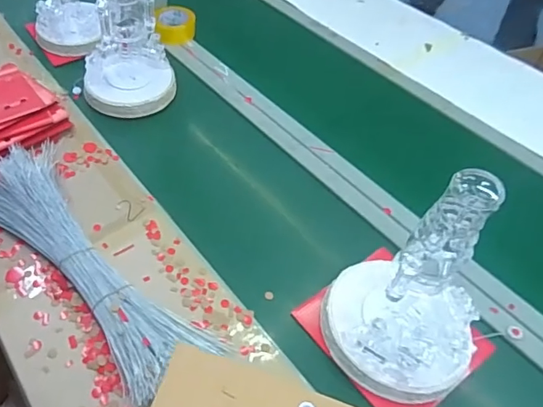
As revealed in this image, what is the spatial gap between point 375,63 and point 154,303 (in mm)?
880

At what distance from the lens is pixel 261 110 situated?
3.634 ft

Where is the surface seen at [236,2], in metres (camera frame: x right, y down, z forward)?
(-0.111, -0.616, 1.449)

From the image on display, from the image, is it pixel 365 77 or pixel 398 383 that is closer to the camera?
pixel 398 383

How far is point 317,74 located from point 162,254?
2.469ft

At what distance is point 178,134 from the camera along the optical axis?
1.15 m

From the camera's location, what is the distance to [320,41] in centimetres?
132.7

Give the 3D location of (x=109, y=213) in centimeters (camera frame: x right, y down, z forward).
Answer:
(-30.3, 1.9, 86.0)

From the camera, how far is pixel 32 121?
92.3cm

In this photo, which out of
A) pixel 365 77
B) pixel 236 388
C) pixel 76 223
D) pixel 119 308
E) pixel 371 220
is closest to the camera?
pixel 236 388

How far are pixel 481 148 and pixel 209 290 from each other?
0.75 m

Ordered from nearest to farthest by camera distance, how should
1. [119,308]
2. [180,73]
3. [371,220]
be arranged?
[119,308] < [371,220] < [180,73]

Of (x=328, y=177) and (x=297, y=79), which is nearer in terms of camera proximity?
(x=328, y=177)

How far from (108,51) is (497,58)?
98.8 centimetres

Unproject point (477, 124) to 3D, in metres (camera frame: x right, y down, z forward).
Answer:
(0.468, -0.188, 1.223)

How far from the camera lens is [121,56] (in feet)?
3.42

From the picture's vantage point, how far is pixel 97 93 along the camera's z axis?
40.93 inches

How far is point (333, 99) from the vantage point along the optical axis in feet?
4.42

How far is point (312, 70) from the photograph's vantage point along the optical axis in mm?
1349

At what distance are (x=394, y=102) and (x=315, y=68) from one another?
22.9 cm

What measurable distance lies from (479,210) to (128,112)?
73.3cm

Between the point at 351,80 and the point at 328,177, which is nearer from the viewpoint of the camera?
the point at 328,177

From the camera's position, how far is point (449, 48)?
1.38m
